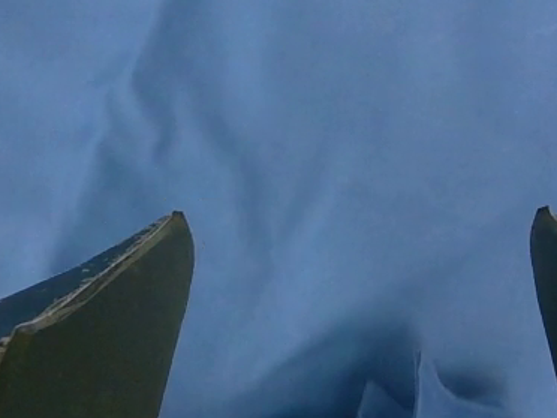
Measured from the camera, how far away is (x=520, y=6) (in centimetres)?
27.8

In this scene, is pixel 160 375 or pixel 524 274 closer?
pixel 160 375

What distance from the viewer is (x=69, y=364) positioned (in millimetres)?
94

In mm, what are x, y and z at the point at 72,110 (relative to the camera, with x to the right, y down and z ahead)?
(-71, -35, 237)

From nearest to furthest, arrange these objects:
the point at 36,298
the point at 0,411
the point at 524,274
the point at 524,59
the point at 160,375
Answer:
the point at 0,411 → the point at 36,298 → the point at 160,375 → the point at 524,59 → the point at 524,274

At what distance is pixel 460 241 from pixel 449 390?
0.238 feet

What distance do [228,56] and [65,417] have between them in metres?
0.177

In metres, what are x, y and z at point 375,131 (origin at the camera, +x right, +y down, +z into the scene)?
(0.041, -0.033, 0.269)

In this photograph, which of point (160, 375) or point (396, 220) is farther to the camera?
point (396, 220)

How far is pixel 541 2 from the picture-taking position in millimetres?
280

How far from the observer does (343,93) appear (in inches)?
10.35

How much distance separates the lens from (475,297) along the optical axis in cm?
29.9

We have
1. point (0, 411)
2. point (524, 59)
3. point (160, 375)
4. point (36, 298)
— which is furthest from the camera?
point (524, 59)

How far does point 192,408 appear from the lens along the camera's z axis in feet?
0.890

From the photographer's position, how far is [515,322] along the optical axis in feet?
1.014

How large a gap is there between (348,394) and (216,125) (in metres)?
0.132

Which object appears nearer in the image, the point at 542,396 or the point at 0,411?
the point at 0,411

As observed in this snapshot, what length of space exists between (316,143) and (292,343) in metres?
0.085

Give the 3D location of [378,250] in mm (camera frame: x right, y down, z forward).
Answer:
(44, 18, 280)

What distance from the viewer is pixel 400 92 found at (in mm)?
269

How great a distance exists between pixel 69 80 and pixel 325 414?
0.568ft

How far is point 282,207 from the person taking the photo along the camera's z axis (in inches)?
10.44

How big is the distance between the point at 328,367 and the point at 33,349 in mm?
214
